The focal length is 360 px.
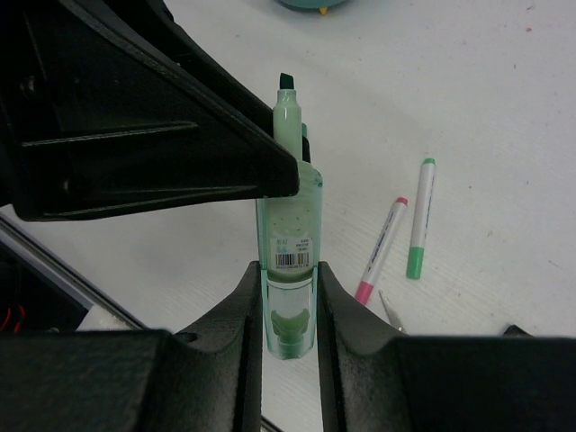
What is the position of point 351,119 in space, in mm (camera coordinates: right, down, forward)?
(61, -111, 383)

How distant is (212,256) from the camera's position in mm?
369

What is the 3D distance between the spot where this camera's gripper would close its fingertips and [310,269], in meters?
0.010

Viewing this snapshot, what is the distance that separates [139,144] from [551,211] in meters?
0.382

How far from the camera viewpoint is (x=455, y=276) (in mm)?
342

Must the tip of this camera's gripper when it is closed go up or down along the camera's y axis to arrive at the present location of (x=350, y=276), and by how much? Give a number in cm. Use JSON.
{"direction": "down", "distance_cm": 3.7}

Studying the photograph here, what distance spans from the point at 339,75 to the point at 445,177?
161 millimetres

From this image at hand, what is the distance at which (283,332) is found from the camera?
14.7 cm

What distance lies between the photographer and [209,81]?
0.131 m

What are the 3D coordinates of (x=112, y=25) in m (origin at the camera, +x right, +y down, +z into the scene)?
(-0.049, -0.053, 0.095)

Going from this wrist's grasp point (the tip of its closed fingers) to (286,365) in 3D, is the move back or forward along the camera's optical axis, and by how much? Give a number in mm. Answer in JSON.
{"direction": "forward", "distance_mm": 193}

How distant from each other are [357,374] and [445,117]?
0.374 meters

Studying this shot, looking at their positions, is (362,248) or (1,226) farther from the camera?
(1,226)

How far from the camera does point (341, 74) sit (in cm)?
39.4

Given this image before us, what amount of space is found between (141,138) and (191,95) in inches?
0.79

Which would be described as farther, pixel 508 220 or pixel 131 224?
pixel 131 224

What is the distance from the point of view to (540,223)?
1.126 ft

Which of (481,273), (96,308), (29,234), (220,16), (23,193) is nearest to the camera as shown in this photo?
(23,193)

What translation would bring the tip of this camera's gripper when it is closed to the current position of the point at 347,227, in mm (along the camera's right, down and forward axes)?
(55, -12, 212)

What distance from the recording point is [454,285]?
13.40 inches

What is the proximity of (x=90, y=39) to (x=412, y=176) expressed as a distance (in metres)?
0.323

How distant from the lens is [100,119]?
0.345ft

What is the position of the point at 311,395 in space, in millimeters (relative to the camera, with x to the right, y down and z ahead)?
(16, 165, 334)

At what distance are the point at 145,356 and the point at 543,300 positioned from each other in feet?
1.280

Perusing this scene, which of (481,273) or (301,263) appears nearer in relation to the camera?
(301,263)

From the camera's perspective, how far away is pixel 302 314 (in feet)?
0.486

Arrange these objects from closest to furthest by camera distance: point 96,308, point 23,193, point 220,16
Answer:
1. point 23,193
2. point 96,308
3. point 220,16
